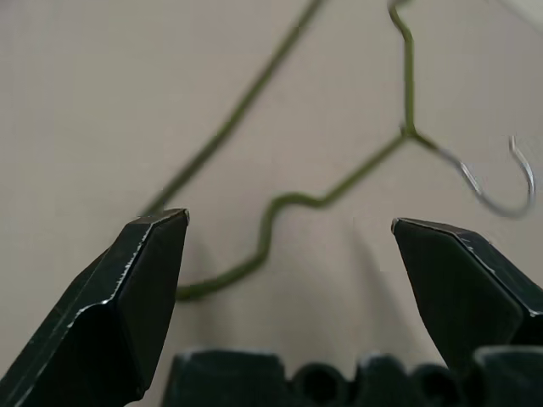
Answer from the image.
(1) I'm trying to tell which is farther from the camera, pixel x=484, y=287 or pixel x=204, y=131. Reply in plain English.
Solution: From the camera's viewpoint, the farther of pixel x=484, y=287 and pixel x=204, y=131 is pixel x=204, y=131.
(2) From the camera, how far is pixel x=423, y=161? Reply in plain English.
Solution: Looking through the camera, pixel x=423, y=161 is about 17.3 centimetres away.
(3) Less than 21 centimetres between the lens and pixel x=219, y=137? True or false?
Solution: True
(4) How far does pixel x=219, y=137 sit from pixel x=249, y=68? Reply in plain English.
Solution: The actual distance between pixel x=249, y=68 and pixel x=219, y=137 is close to 4.4 centimetres.
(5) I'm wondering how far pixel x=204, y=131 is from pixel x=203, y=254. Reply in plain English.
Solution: The Euclidean distance from pixel x=203, y=254 to pixel x=204, y=131 measures 5.3 centimetres.
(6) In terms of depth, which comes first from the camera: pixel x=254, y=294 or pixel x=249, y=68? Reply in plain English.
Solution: Between pixel x=254, y=294 and pixel x=249, y=68, the one closer to the camera is pixel x=254, y=294.
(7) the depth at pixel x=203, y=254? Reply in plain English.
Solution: The range from the camera to pixel x=203, y=254 is 12.4 centimetres.
